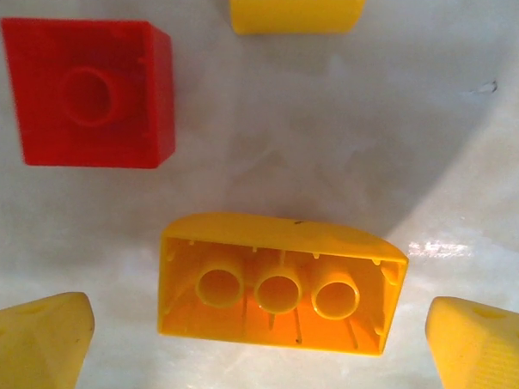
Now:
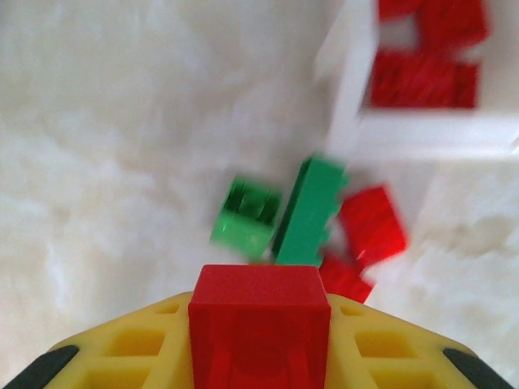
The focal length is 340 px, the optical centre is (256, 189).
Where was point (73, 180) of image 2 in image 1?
out of view
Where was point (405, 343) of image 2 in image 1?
on the gripper
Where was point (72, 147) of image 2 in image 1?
out of view
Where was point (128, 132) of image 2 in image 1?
out of view
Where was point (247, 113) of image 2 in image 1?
out of view
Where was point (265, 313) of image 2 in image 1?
moved
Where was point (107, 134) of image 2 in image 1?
out of view
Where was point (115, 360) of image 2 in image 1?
on the gripper
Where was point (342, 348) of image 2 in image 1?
on the gripper
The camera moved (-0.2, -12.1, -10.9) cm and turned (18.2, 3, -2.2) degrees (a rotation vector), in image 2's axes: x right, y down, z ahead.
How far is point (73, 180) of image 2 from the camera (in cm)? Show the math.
Match in image 1: out of view, so can't triangulate
Depth by eye ≈ 20.7 cm
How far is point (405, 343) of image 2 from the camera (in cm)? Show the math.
Match in image 1: it moves with the camera, so can't triangulate
Depth by eye ≈ 6.7 cm
